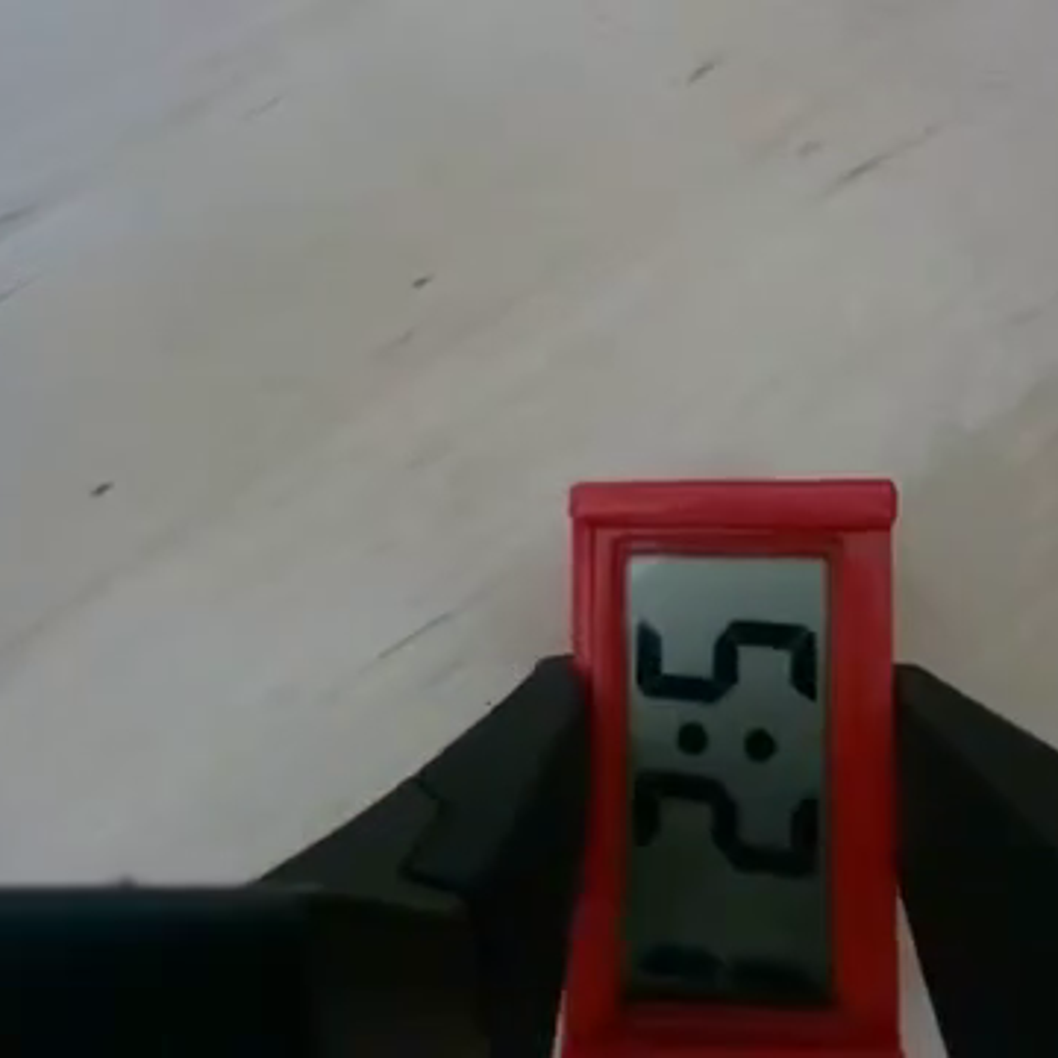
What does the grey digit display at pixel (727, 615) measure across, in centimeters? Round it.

2 cm, roughly.

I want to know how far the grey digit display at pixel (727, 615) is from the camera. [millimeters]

That's 98 mm.

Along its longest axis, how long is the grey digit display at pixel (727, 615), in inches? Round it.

Somewhere around 2 in.

